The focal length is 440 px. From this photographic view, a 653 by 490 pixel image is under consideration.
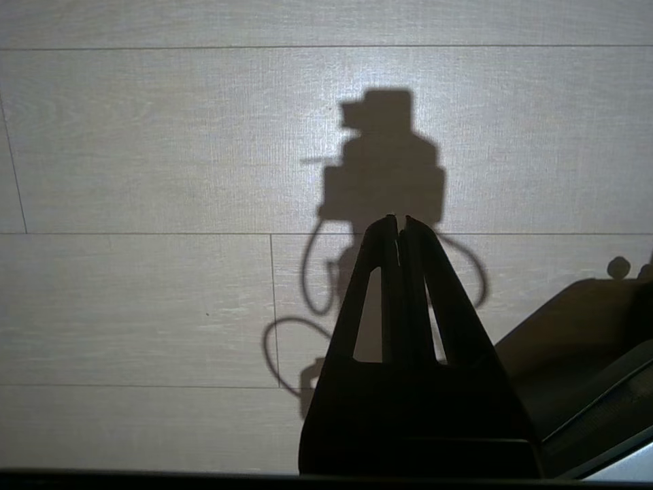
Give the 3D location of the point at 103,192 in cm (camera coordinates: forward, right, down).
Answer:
(51.8, -25.0, -5.9)

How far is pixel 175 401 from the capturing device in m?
0.578

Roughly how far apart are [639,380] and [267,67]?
43.7cm

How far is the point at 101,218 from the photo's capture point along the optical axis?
52.6cm

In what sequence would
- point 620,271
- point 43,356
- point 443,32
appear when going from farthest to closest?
point 43,356, point 620,271, point 443,32

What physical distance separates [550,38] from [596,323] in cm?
32.3

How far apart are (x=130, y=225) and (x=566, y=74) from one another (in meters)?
0.501

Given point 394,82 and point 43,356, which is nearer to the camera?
point 394,82

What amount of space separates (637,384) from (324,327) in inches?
12.71

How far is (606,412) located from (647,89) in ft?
1.103

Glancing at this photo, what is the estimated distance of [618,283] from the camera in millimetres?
487

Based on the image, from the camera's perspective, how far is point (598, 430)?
30.2 cm

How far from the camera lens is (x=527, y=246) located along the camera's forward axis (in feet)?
1.597

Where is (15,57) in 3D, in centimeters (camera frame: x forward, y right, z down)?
(49.1, -32.6, -19.7)

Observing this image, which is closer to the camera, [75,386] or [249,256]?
[249,256]

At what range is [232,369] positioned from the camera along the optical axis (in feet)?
1.828

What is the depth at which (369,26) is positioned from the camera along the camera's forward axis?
0.448 metres

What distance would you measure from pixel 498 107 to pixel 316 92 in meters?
0.192

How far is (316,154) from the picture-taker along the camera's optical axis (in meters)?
0.484

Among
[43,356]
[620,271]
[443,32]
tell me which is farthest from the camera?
[43,356]

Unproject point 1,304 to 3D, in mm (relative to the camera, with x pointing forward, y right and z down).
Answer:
(570, -397, 73)

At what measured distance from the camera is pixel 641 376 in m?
0.310
